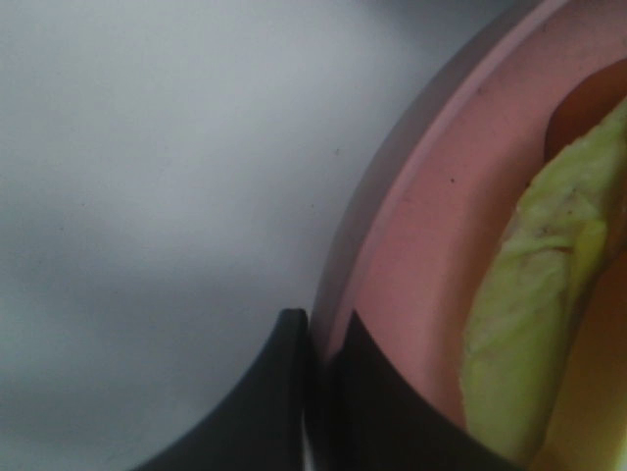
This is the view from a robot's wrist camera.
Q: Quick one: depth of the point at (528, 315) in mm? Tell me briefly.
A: It's 119 millimeters away.
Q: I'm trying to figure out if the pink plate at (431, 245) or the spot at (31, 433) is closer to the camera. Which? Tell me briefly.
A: Closer: the pink plate at (431, 245)
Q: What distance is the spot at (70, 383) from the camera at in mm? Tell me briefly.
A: Close to 206 millimeters.
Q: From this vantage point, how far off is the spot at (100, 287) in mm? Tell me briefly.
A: Maybe 201 millimeters.
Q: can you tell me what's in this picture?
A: a blurry close-up of a pink dish holding yellow-green and orange-brown items on a pale grey surface, with dark gripper tips at the bottom.
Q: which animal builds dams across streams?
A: a beaver
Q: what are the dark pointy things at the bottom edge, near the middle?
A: the gripper's fingertips
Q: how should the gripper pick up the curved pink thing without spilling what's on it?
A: grip it firmly by the rim and keep it level while lifting slowly.
